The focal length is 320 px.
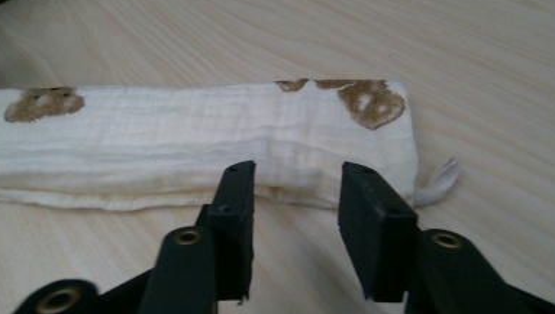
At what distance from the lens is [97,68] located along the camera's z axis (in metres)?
0.211

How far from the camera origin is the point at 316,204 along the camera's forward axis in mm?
142

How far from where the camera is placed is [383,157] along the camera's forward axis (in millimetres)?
134

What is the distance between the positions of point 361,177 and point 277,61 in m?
0.131

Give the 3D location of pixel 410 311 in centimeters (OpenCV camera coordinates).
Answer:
(2.9, 3.3, 6.8)

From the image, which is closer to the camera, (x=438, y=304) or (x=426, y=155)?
(x=438, y=304)

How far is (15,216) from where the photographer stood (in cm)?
15.1

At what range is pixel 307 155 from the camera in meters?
0.135

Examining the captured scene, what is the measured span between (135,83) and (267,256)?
0.142 meters

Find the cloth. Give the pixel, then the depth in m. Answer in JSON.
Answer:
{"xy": [177, 135], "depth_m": 0.157}

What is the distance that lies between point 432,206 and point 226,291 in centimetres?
10.3

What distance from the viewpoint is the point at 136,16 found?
242 millimetres

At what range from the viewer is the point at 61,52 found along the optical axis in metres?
0.225

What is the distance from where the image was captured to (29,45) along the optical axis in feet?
0.768

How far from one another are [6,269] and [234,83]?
146mm

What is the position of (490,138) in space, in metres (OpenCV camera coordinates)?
(0.104, -0.009, 0.157)

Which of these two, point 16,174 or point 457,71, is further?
point 457,71

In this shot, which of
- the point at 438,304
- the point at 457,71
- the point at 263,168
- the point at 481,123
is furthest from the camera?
the point at 457,71
